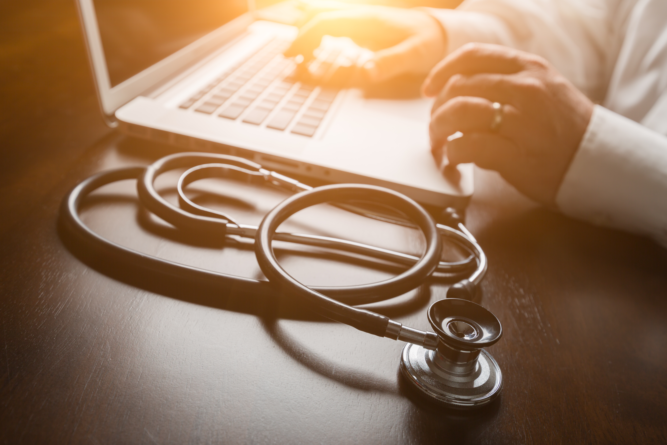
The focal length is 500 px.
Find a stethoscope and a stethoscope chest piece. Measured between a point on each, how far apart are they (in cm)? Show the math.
Stethoscope: pixel (423, 352), depth: about 25.3 cm
Stethoscope chest piece: pixel (457, 357), depth: about 23.6 cm
Gap across the image: about 1.3 cm
Depth gap = 25.3 - 23.6 = 1.7 cm
Straight-line distance = sqrt(gap across the image^2 + depth gap^2) = sqrt(1.3^2 + 1.7^2) = 2.1 cm
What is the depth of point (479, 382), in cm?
24.3
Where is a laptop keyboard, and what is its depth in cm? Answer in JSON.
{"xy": [268, 93], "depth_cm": 46.8}
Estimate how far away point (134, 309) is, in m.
0.259
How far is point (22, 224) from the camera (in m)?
0.297
